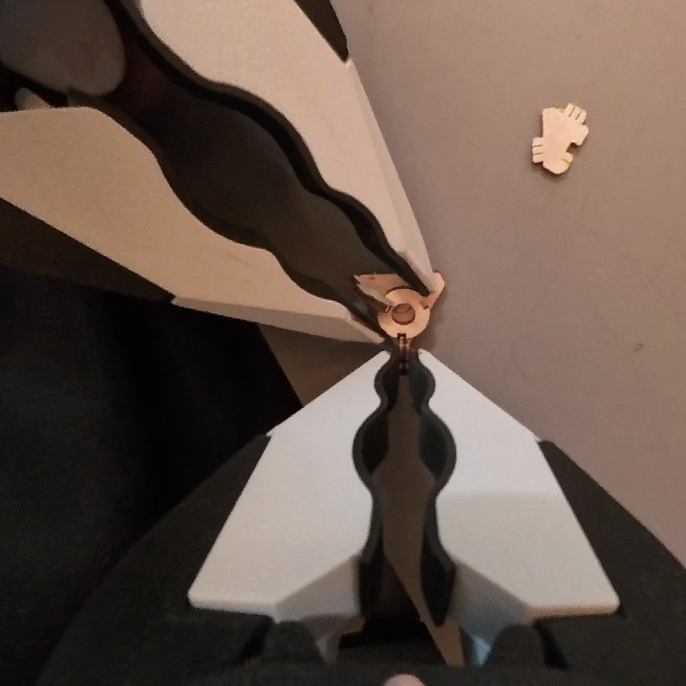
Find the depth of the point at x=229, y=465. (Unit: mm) 89 millimeters
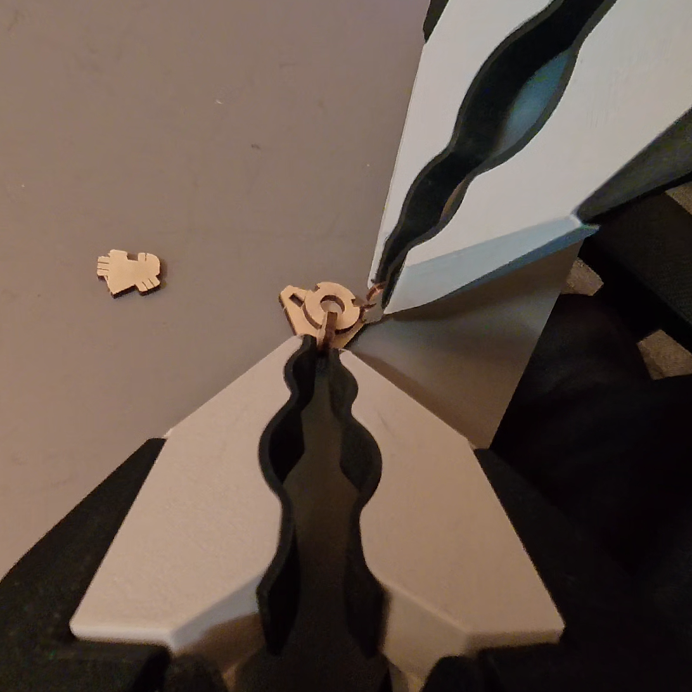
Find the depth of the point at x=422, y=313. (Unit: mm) 186 millimeters
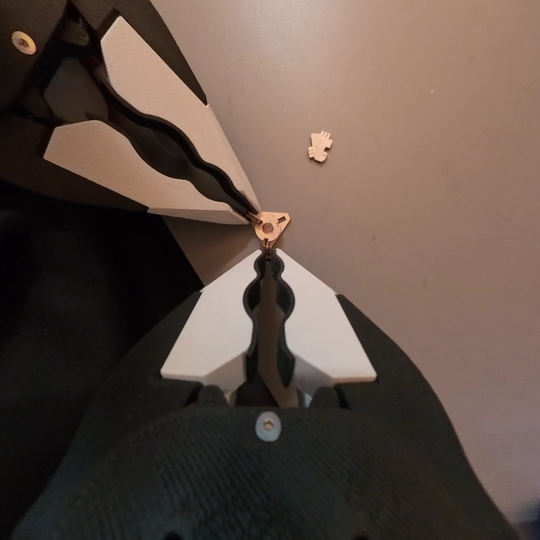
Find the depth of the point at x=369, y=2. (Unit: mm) 126 millimeters
